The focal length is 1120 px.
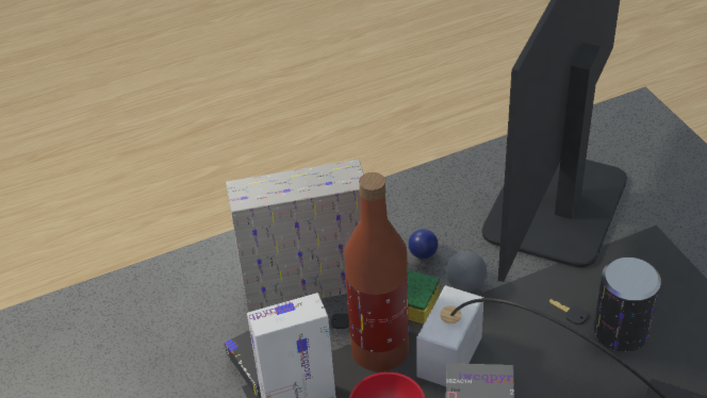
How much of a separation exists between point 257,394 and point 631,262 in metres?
0.507

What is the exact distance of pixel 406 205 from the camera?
5.494 ft

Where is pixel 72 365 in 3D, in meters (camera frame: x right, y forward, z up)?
(-0.368, 1.484, -0.219)

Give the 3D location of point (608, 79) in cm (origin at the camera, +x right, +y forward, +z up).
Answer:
(65.3, 285.6, 30.7)

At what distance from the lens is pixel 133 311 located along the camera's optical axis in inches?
60.95

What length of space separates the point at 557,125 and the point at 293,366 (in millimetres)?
473

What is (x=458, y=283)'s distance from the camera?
4.962ft

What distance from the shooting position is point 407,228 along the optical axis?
1640 mm

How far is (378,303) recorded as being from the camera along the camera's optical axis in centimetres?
135.9

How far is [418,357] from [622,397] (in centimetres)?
26.3

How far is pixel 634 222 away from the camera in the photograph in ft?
5.335

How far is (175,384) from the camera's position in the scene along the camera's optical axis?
1.453 m

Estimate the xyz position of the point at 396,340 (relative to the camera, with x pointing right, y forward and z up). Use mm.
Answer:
(55, 1417, -179)

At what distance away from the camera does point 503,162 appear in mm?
1736

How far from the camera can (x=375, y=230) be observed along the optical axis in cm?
130.4

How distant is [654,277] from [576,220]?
0.777ft
